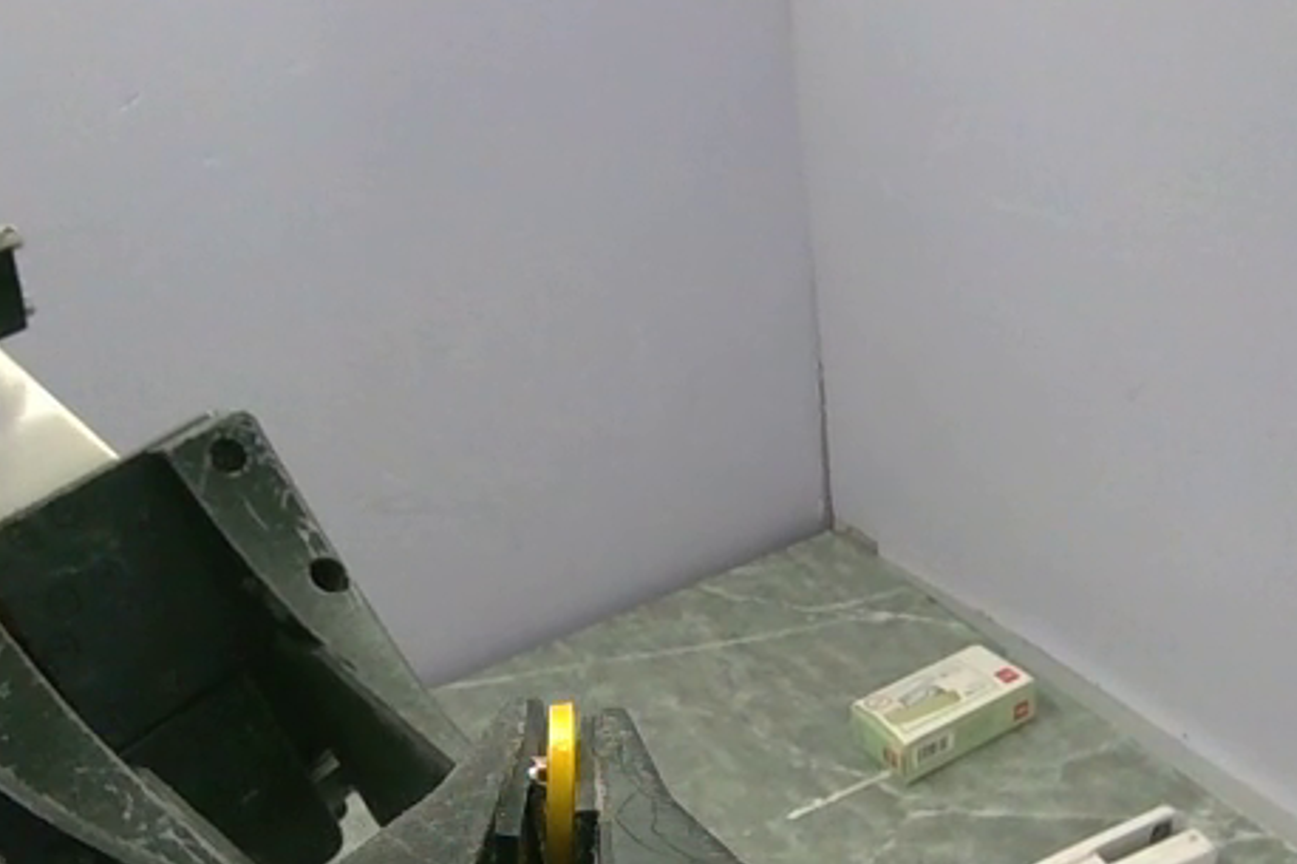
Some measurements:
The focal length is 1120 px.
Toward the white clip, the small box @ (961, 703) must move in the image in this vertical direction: down.
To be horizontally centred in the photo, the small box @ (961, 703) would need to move left.
